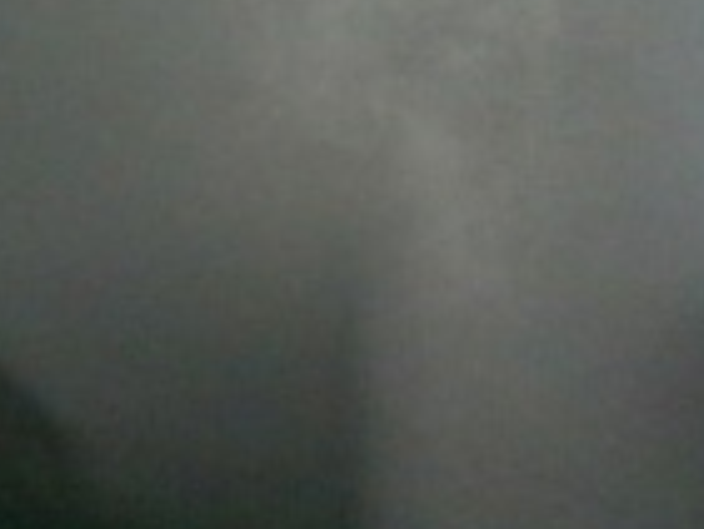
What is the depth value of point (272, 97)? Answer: 0.082m
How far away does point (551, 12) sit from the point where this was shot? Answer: 0.086m
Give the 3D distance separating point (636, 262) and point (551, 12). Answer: 0.020m
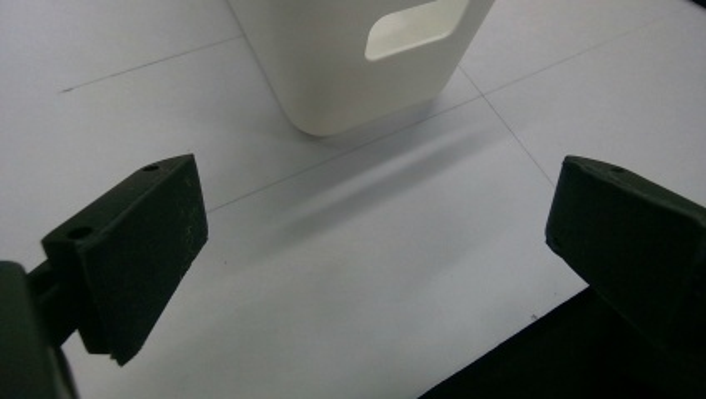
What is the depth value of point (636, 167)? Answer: 0.190m
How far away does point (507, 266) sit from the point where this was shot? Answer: 0.162m
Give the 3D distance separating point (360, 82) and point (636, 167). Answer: 0.158m
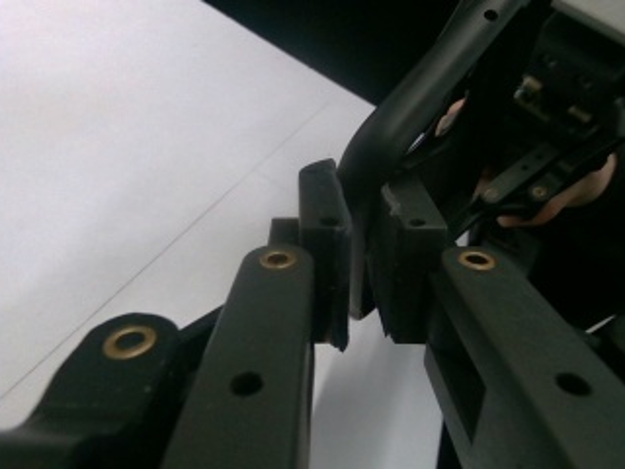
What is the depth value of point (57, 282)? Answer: 0.224m
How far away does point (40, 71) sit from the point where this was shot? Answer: 0.332m
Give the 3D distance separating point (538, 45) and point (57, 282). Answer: 0.270m
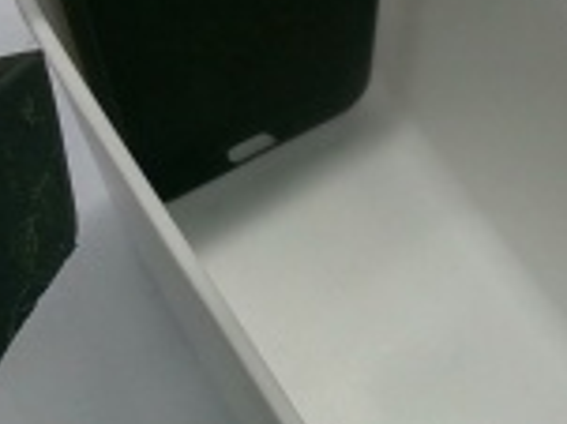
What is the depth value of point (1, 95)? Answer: 0.083m
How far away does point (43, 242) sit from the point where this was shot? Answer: 0.091m
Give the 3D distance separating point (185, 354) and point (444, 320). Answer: 0.069m
